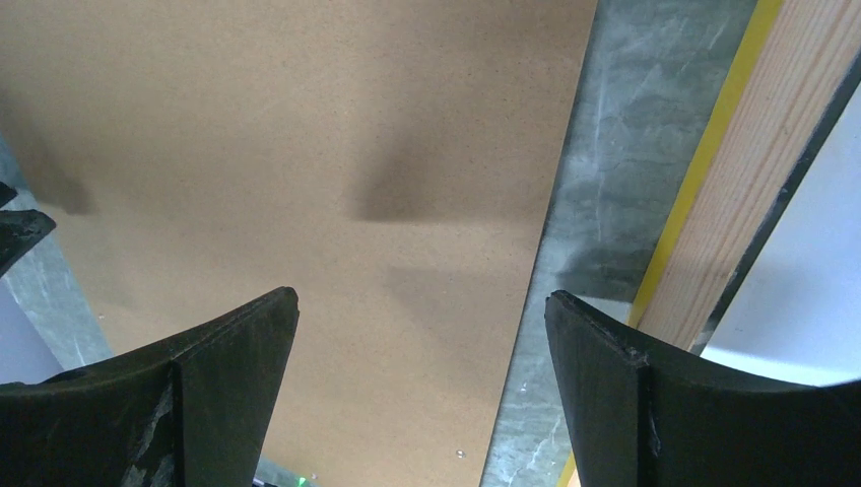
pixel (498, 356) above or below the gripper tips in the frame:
below
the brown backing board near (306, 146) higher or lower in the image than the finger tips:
higher
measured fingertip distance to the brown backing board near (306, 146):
7.1 centimetres
